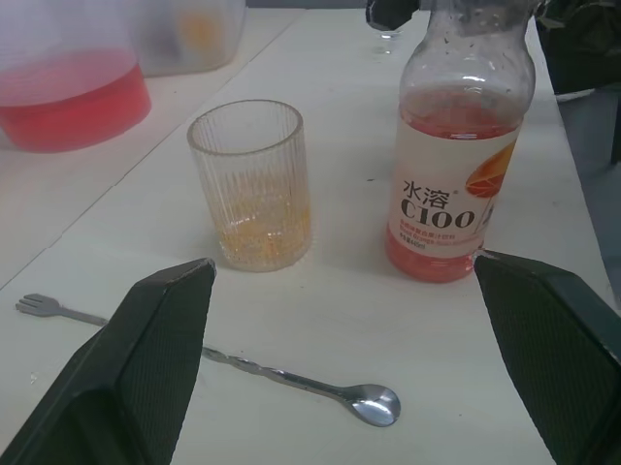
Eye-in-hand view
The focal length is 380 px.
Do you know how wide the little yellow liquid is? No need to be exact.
approximately 6 centimetres
